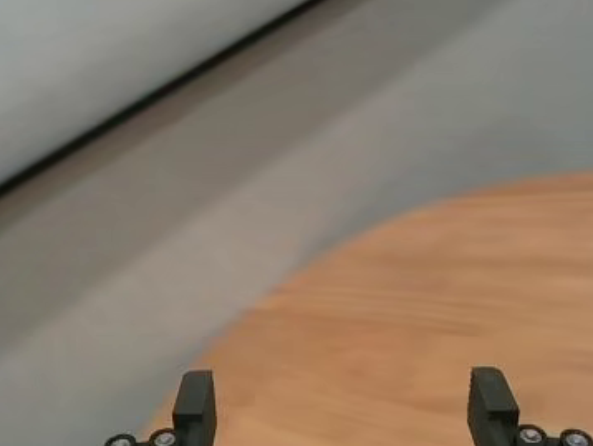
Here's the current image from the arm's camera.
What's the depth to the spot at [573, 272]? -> 0.512 m.
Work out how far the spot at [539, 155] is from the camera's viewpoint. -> 0.914 m.
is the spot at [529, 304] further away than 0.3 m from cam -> Yes.
